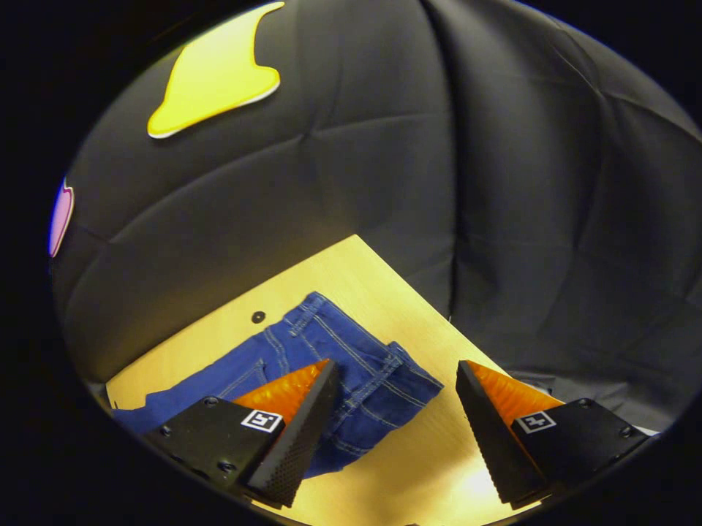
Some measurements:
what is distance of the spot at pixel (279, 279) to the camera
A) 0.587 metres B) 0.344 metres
B

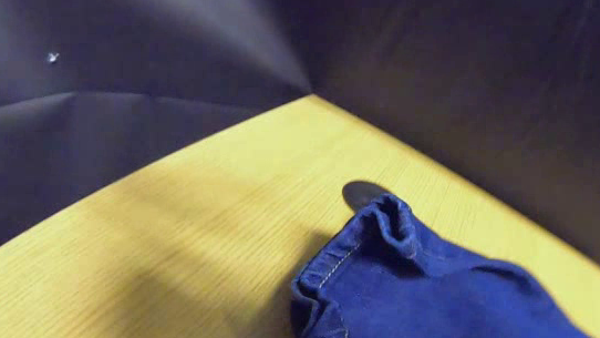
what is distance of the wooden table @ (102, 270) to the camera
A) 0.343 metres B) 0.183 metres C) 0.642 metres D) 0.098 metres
B

